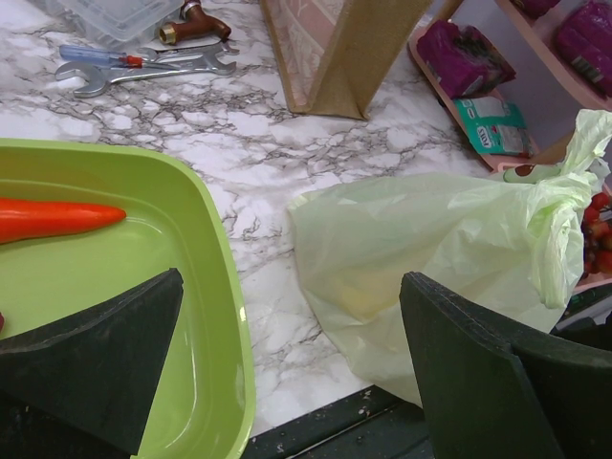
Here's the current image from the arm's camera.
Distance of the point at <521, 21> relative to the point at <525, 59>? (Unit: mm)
187 mm.
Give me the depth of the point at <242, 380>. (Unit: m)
0.280 m.
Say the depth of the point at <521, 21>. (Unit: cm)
57.8 cm.
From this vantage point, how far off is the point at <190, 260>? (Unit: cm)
36.6 cm.
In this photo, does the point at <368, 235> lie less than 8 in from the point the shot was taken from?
Nope.
